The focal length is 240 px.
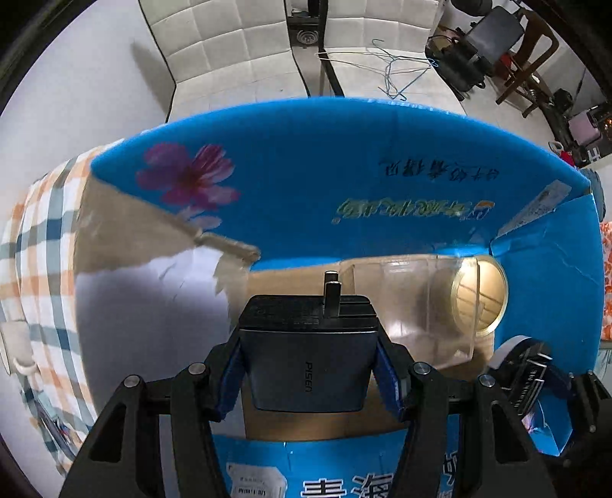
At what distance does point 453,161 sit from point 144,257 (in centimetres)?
15.8

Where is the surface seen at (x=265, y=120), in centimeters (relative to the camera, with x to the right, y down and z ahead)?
(-1.4, -4.6, 6.7)

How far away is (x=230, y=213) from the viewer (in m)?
0.112

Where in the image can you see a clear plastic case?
[413, 307]

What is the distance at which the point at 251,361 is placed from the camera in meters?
0.090

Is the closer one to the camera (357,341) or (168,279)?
(357,341)

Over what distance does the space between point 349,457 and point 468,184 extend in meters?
0.208

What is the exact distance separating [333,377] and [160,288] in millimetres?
102

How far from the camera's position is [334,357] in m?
0.087

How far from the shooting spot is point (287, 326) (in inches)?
3.49

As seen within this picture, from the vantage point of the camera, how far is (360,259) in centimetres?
17.0

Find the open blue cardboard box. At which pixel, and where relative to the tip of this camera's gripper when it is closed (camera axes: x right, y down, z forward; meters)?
(344, 126), offset (0.013, -0.081, -0.059)

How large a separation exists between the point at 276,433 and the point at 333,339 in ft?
0.447

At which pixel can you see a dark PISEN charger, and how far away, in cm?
[306, 341], 8.6 cm

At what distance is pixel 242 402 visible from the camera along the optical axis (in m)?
0.156

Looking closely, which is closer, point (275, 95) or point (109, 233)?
point (109, 233)

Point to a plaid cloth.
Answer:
[38,249]

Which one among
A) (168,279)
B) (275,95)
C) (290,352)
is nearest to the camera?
(290,352)

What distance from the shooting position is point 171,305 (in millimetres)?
119

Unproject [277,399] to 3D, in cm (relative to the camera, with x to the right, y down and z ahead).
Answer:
(-1.4, 6.3, 9.2)

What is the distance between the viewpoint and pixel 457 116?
6.6 cm

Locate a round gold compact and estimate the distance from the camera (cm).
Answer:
(482, 295), 13.6 cm
